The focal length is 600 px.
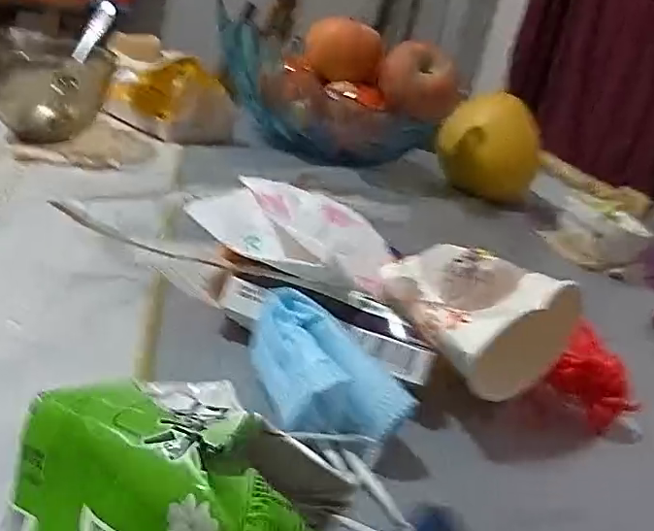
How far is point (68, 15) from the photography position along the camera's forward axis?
5.974 ft

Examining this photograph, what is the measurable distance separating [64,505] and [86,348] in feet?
0.42

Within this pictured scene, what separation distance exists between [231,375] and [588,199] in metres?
0.54

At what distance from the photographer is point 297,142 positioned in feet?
1.99

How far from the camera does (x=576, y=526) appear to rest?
228mm

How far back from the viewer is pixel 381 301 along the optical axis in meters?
0.28

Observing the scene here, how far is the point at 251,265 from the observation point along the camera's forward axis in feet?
0.89

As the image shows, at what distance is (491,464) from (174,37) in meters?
2.38

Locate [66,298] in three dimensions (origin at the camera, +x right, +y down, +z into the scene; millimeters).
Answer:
(-118, 13, 254)

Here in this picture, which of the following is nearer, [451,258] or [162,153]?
[451,258]

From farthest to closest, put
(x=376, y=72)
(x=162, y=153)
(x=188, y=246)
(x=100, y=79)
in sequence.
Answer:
(x=376, y=72), (x=162, y=153), (x=100, y=79), (x=188, y=246)

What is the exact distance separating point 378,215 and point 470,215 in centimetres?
15.0

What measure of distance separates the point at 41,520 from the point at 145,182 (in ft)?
1.12

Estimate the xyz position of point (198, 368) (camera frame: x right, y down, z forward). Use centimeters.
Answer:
(-5.3, 4.2, 24.0)

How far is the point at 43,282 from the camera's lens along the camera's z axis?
0.26 metres

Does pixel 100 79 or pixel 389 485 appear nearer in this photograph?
pixel 389 485

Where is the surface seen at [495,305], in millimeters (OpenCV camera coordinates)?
(75, 16, 258)

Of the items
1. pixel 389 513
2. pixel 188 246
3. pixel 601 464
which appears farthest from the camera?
pixel 188 246

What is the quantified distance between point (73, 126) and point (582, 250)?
512 mm

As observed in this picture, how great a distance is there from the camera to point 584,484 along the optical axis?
0.845 ft

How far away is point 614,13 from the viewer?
0.97 meters

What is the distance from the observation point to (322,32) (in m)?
0.59

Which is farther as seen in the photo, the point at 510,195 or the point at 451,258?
the point at 510,195
